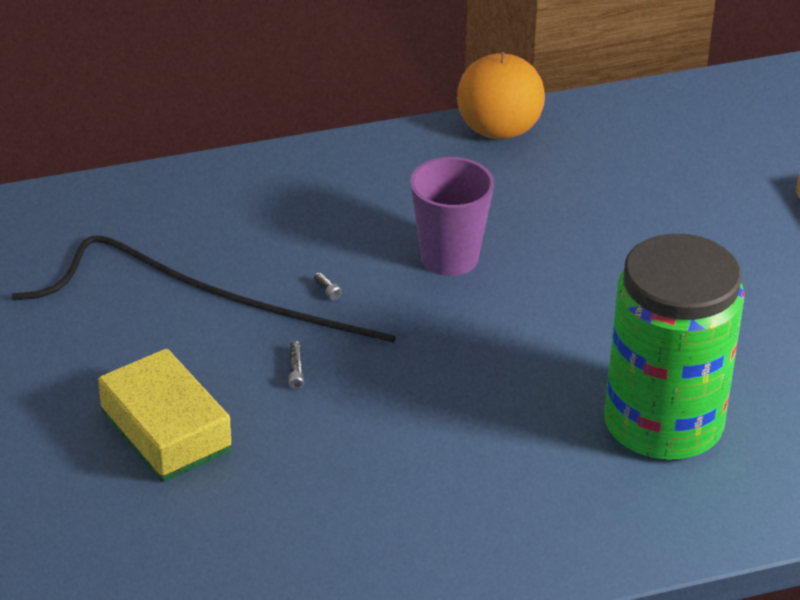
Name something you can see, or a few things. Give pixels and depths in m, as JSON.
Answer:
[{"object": "jar", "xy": [673, 346], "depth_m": 1.486}]

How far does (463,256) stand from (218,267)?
0.654 feet

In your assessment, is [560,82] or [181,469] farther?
[560,82]

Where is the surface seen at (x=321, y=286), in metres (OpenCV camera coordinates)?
(-0.063, -0.011, 1.703)

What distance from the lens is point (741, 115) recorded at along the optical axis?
1.901m

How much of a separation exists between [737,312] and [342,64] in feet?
7.257

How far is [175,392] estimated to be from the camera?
1559 mm

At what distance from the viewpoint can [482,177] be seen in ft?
5.603

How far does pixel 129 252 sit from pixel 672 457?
48.2 cm

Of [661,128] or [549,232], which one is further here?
[661,128]

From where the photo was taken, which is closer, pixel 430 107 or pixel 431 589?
pixel 431 589

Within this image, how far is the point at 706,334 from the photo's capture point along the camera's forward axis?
58.30 inches

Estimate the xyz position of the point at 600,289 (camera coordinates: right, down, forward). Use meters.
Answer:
(0.161, -0.008, 1.713)

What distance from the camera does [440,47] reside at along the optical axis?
3683 mm

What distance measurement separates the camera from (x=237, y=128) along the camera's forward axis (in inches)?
137.45

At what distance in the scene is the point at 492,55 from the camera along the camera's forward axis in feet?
6.067

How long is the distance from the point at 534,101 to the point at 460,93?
0.065m

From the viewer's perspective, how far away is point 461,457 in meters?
1.563
